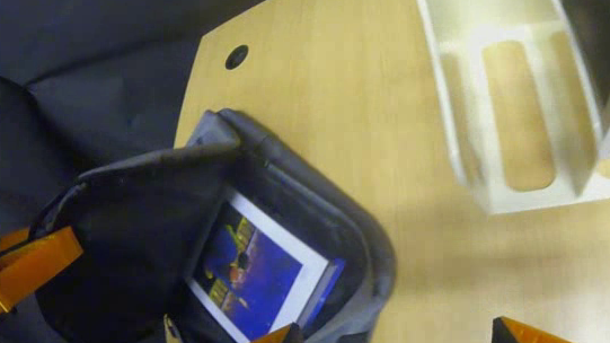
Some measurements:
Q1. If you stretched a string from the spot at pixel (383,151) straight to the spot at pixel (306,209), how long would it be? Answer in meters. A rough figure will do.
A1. About 0.10 m

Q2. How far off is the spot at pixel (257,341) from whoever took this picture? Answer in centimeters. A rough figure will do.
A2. About 13 cm

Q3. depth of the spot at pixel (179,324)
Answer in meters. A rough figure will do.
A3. About 0.44 m

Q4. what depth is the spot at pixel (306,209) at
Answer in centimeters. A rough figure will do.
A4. About 37 cm

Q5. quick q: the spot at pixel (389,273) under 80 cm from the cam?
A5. Yes

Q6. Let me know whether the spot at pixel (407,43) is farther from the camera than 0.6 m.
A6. No

